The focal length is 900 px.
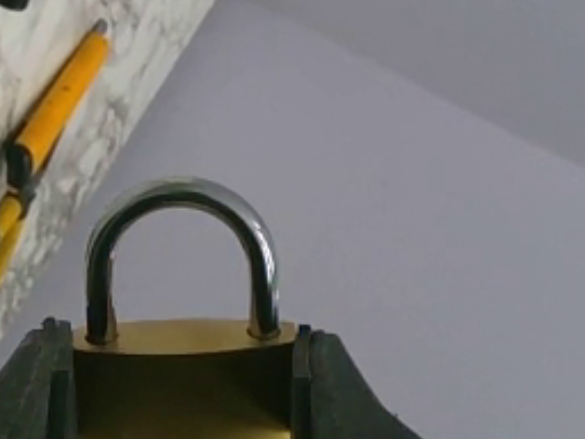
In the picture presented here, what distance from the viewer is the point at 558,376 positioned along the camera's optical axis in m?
0.89

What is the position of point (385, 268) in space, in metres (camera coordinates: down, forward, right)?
(0.050, 0.908, 0.092)

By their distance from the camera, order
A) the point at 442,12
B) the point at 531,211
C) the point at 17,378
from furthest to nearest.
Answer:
1. the point at 531,211
2. the point at 442,12
3. the point at 17,378

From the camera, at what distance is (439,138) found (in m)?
0.97

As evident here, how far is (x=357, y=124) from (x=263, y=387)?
2.733 feet

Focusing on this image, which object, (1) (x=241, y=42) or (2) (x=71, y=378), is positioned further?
(1) (x=241, y=42)

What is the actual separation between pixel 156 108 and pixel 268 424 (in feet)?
2.67

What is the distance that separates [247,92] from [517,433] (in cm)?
43.8

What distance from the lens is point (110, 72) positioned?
28.43 inches

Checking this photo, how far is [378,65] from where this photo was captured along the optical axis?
0.99 meters

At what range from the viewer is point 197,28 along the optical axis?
3.184ft

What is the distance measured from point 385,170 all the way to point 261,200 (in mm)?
135

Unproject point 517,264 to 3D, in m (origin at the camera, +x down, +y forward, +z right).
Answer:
(0.046, 0.929, 0.228)

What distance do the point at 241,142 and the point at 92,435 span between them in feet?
2.64

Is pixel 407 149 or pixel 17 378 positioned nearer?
pixel 17 378

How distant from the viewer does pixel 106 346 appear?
0.14 meters

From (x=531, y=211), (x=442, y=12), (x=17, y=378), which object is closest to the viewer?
(x=17, y=378)

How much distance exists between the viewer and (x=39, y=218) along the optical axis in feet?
2.41

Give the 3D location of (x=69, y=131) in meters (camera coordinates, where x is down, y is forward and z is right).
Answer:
(-0.069, 0.698, -0.176)

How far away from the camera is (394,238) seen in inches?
36.22

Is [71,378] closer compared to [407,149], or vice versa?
[71,378]

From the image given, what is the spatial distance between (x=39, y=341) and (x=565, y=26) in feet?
2.47

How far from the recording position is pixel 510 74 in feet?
2.95
